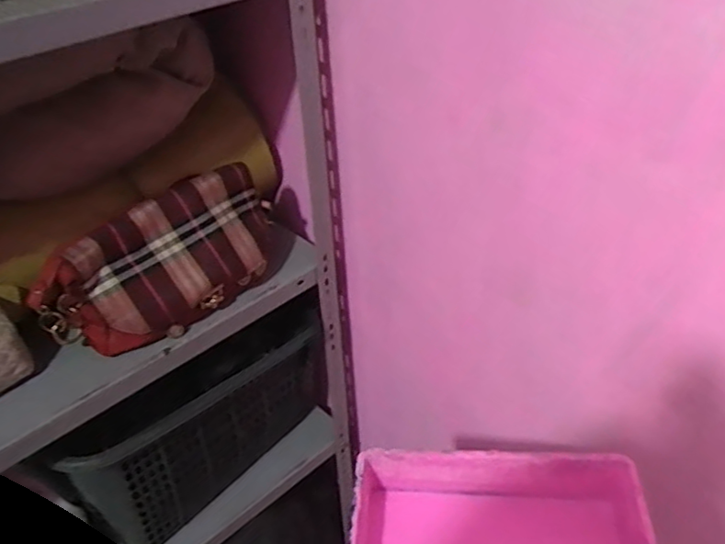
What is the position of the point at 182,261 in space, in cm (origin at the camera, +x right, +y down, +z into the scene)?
(-24.8, -1.5, 84.4)

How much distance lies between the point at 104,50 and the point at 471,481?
670mm

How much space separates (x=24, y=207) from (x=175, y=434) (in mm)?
397

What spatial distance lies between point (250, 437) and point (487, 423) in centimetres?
44.5

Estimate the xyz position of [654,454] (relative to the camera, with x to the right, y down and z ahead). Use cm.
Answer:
(36.1, 22.5, 75.7)

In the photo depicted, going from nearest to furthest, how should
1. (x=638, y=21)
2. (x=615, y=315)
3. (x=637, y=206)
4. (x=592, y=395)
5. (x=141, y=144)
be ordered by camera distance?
(x=638, y=21) → (x=637, y=206) → (x=615, y=315) → (x=592, y=395) → (x=141, y=144)

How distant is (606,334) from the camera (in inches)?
28.47

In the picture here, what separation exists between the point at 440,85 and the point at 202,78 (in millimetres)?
362

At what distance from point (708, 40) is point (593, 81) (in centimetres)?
10.5

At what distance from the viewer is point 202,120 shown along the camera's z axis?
0.944 meters

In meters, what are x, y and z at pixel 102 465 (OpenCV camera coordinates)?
(-0.377, 0.280, 0.889)

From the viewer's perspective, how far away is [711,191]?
555 mm

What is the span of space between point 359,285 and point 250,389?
257 mm

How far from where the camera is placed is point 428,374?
1.056 metres

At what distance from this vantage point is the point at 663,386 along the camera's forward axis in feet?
2.282

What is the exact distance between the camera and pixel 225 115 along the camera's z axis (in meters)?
0.957

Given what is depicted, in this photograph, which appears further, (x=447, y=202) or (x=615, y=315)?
(x=447, y=202)

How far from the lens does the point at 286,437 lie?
1262mm

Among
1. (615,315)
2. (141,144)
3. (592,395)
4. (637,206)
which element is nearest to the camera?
(637,206)

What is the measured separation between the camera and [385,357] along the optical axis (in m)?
1.118

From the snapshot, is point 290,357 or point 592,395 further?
point 290,357

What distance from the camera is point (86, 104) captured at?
0.830 meters
